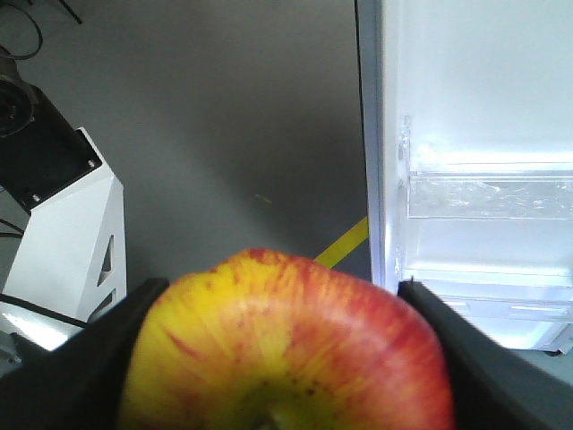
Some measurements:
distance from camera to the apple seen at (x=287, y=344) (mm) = 80
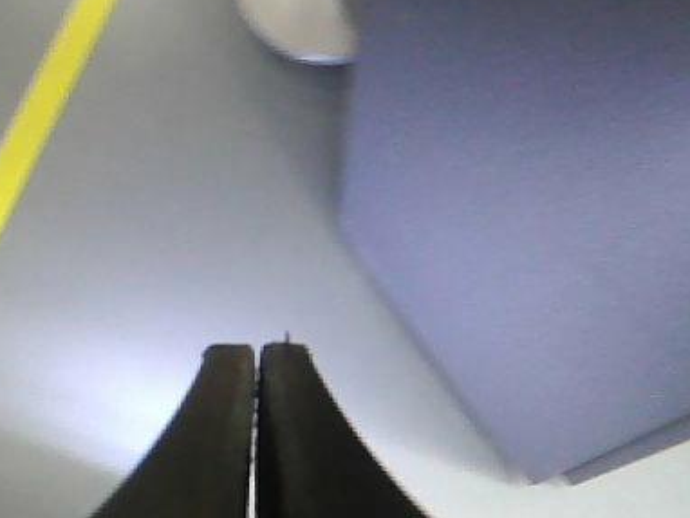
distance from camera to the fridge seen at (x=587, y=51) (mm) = 480
